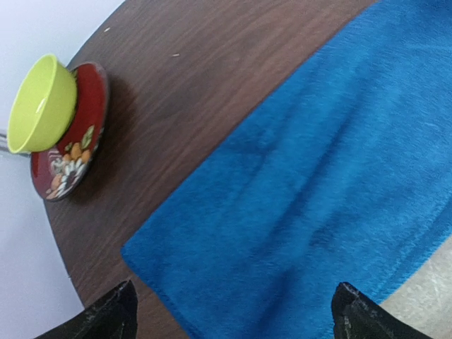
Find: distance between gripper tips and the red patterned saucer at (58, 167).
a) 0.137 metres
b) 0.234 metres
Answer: b
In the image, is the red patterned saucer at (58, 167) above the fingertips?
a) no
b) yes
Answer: b
